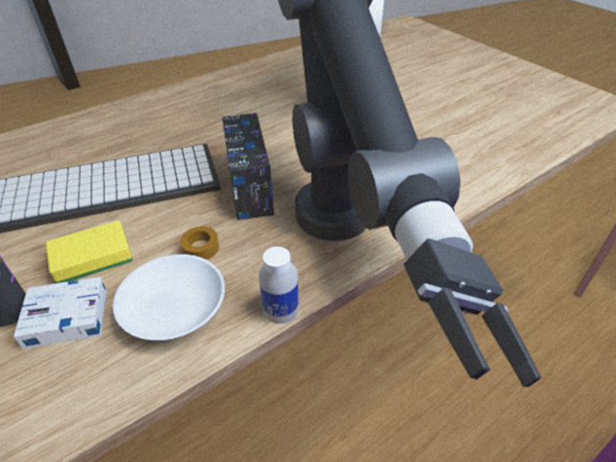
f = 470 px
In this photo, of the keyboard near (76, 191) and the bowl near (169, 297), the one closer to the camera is the bowl.
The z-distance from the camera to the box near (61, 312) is 0.56 m.
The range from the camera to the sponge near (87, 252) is 0.63 m.
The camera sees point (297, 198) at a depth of 0.70 m.
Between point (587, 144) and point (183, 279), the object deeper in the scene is point (587, 144).
